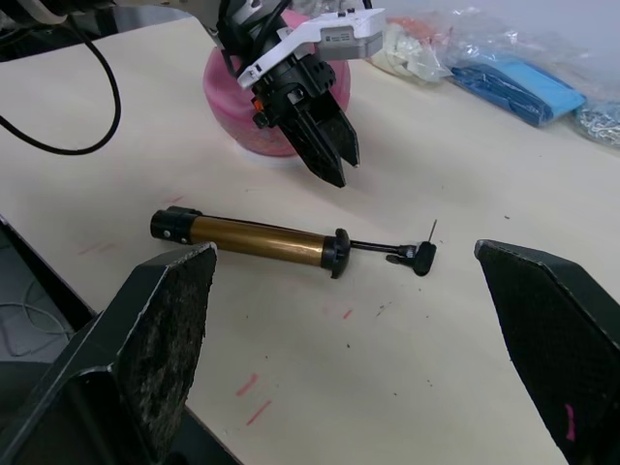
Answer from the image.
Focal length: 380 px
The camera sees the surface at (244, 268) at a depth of 13.7 in.
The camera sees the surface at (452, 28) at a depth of 27.2 in.
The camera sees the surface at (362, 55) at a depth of 10.8 in.
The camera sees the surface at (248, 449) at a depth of 9.6 in.
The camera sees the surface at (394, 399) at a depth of 10.7 in.
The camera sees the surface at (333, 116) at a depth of 13.9 in.
